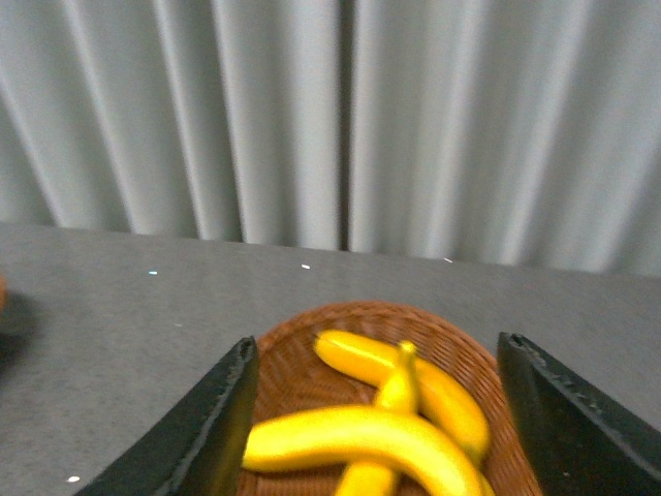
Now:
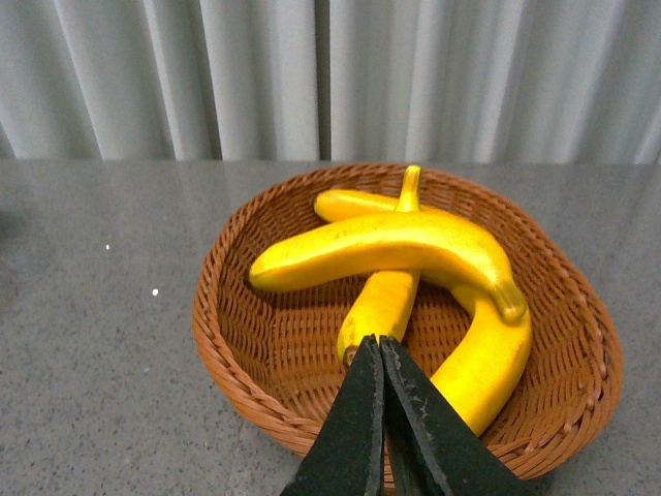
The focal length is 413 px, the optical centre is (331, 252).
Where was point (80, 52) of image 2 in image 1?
[116, 142]
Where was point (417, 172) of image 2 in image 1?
[412, 350]
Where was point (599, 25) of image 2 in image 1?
[642, 145]
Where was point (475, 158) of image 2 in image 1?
[500, 259]
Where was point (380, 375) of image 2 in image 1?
on the gripper
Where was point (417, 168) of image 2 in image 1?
[411, 346]
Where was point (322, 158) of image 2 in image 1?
[343, 247]
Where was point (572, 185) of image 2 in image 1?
[599, 307]
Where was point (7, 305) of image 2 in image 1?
[22, 433]
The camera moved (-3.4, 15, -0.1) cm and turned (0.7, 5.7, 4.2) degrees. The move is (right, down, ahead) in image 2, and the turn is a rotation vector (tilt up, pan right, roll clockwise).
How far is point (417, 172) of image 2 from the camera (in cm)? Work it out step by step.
Same point in image 1: (412, 350)
Lens distortion: small
Corrected for the turn = (412, 350) rotated by (-0.7, -5.7, -4.2) degrees = (377, 349)
Parallax in y = 349 - 172 = 177 px
Pixels from centre = 349 - 252 = 97 px
Depth = (focal length · move down - pixels from centre · move ahead) / parallax = (413 · 15 - 97 · (-0.1)) / 177 = (6195 - (-9.7)) / 177 = 6204.7 / 177 = 35.1 cm
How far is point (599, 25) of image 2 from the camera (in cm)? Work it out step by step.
Same point in image 1: (642, 145)
Lens distortion: small
Corrected for the turn = (642, 145) rotated by (-0.7, -5.7, -4.2) degrees = (573, 138)
Parallax in y = 138 - 25 = 113 px
Pixels from centre = 138 - 252 = -114 px
Depth = (focal length · move down - pixels from centre · move ahead) / parallax = (413 · 15 - (-114) · (-0.1)) / 113 = (6195 - 11.4) / 113 = 6183.6 / 113 = 54.7 cm
